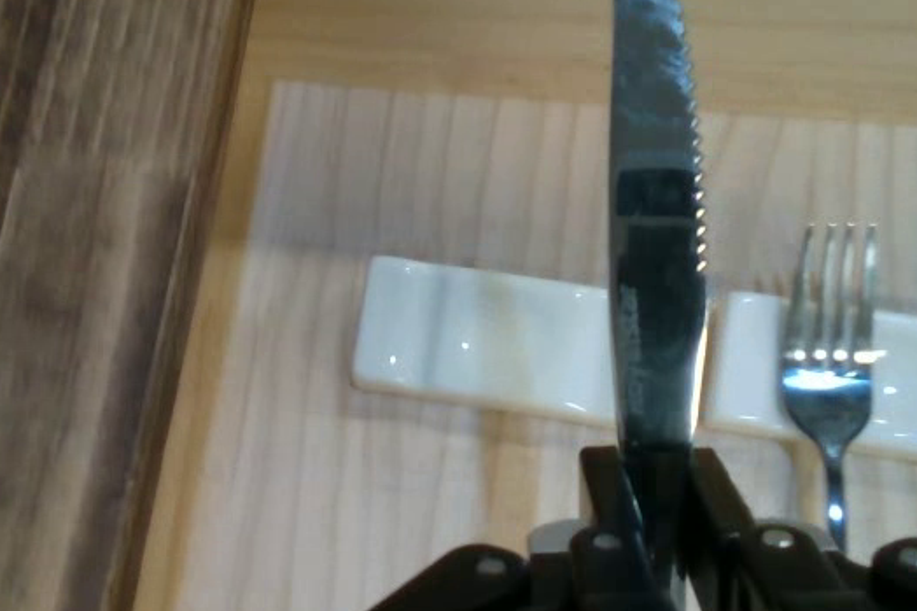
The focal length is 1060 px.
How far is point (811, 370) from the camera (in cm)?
32.9
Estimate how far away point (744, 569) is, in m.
0.13
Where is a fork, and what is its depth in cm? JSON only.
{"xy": [828, 358], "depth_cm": 32.8}
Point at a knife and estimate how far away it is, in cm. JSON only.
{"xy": [657, 226], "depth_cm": 15.8}
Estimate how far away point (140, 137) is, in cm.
28.3
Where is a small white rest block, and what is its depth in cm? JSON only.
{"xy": [492, 340], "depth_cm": 35.0}
